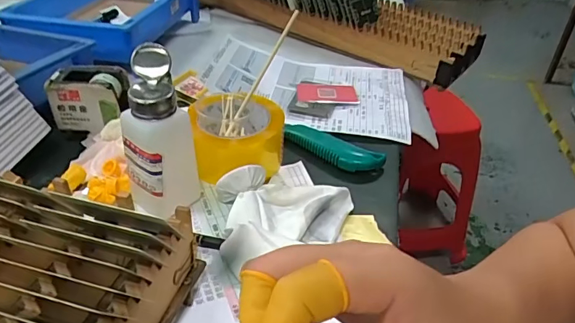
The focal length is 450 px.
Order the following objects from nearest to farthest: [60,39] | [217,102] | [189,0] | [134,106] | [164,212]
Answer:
1. [134,106]
2. [164,212]
3. [217,102]
4. [60,39]
5. [189,0]

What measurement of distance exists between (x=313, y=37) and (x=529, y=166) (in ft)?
4.59

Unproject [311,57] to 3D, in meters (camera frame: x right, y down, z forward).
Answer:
(0.040, -0.173, 0.737)

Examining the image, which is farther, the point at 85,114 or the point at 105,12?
the point at 105,12

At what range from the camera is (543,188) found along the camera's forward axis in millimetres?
1778

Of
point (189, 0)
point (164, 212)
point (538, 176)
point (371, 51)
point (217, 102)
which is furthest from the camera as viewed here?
point (538, 176)

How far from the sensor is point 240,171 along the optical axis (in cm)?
42.8

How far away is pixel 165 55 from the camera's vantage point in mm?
389

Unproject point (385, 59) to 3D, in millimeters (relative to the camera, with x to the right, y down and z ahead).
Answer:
(158, -165, 721)

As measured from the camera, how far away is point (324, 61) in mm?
733

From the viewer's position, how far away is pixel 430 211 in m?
1.53

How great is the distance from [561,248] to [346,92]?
1.236 ft

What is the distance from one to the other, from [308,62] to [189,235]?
447mm

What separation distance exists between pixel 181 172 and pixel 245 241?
9.3 cm

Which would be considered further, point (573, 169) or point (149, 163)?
point (573, 169)

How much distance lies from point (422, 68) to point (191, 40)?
0.39 m

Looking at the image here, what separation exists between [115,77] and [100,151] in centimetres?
8.7

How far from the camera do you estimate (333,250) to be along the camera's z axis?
7.45 inches

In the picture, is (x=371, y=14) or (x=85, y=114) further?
(x=371, y=14)

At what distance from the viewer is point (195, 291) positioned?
0.37 meters

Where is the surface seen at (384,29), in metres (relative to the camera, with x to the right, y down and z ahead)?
(0.157, -0.214, 0.722)

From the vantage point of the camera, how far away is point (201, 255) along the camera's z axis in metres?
0.40

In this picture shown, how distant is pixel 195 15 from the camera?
33.72 inches
